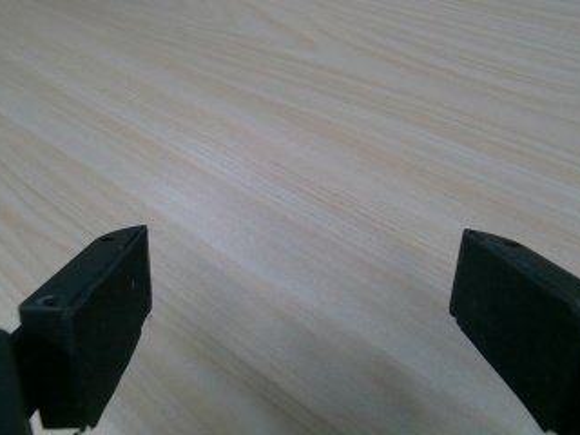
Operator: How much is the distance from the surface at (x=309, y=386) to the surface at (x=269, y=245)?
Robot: 5.2 cm
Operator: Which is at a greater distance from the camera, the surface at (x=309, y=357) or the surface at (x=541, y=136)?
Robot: the surface at (x=541, y=136)
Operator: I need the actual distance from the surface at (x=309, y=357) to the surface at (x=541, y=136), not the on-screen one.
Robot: 14.2 cm
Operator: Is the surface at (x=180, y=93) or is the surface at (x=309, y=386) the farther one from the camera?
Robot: the surface at (x=180, y=93)
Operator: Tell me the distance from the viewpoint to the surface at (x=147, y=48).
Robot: 21.9 cm
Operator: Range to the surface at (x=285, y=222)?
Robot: 15.6 cm
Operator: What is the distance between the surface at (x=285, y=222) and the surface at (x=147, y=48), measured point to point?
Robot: 14.2 cm
